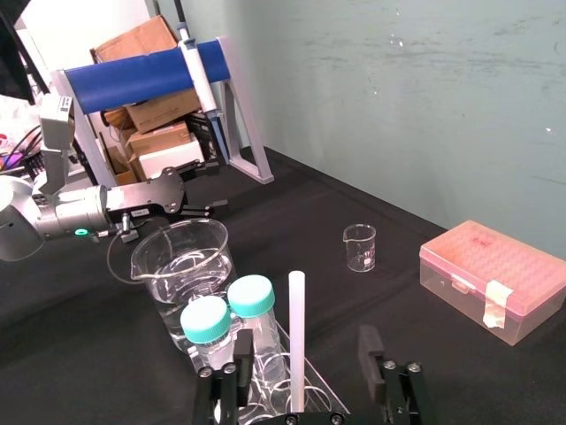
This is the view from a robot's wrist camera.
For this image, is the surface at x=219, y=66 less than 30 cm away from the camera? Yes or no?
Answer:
no
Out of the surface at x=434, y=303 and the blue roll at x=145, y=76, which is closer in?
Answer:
Closer: the surface at x=434, y=303
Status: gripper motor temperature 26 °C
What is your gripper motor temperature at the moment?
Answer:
My gripper motor is at 26 °C.
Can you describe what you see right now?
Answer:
I see a black-covered table with glass beakers, two clear tubes with teal caps in a rack, a box with a pink lid, a blue roll on a stand and another robot arm on the left.
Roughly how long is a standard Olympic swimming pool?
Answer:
50 metres.
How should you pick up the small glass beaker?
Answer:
Gently, with a light grip, keeping it upright.
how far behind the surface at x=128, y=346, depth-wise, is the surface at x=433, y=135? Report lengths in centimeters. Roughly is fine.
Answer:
39 cm farther.
